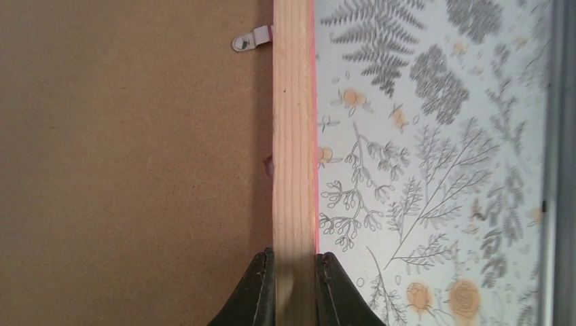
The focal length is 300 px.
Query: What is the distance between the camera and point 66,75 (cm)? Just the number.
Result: 11.8
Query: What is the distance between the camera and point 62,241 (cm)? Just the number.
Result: 10.9
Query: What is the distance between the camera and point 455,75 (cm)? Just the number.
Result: 26.9
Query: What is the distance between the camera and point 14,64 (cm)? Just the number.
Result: 12.4
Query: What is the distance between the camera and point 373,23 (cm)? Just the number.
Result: 26.4
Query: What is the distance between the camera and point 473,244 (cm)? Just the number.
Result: 24.1
